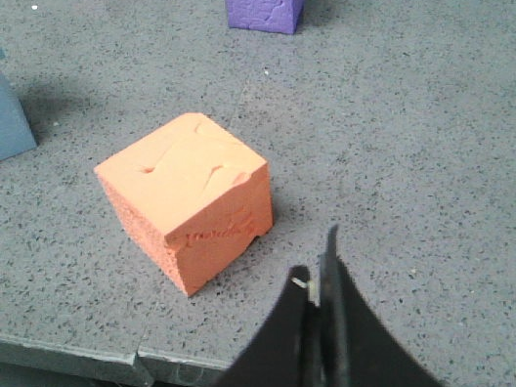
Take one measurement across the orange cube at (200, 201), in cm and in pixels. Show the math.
Physical span ≈ 8.2 cm
Edge pixels: (145, 136), (243, 251)
Span in the image = sqrt((243 - 145)^2 + (251 - 136)^2) = 151 px
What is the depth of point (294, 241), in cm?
28.3
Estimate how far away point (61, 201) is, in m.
0.302
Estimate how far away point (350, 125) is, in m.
0.349
